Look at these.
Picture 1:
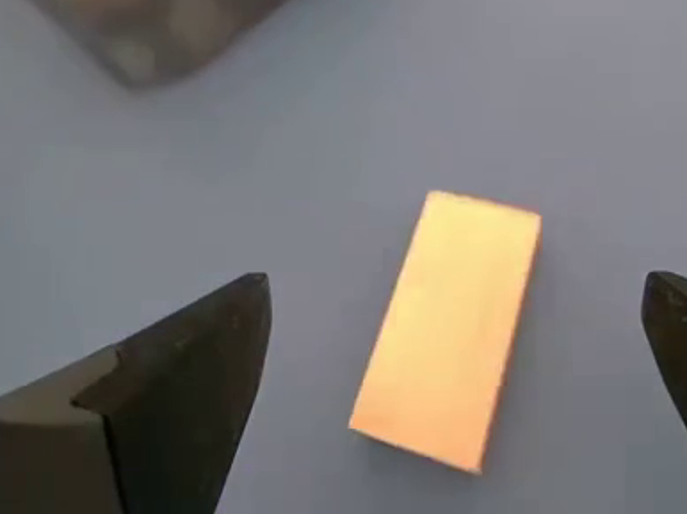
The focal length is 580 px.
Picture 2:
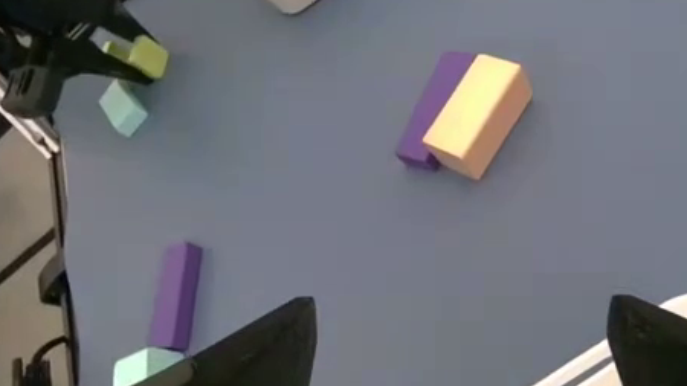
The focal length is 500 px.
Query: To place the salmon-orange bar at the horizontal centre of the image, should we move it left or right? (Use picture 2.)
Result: left
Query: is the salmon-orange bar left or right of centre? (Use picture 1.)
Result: right
